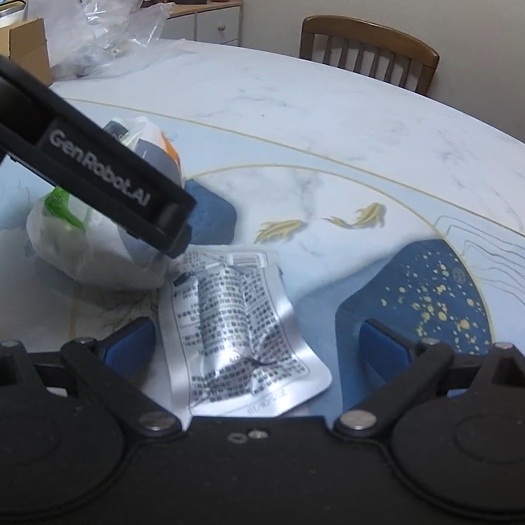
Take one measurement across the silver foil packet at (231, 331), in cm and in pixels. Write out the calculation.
True size ≈ 6.1 cm
Opposite edges: (163, 341), (297, 322)
Size in pixels = √((297 − 163)² + (341 − 322)²) = 135 px
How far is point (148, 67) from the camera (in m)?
0.441
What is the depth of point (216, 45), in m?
0.546
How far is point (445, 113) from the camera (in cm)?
42.3
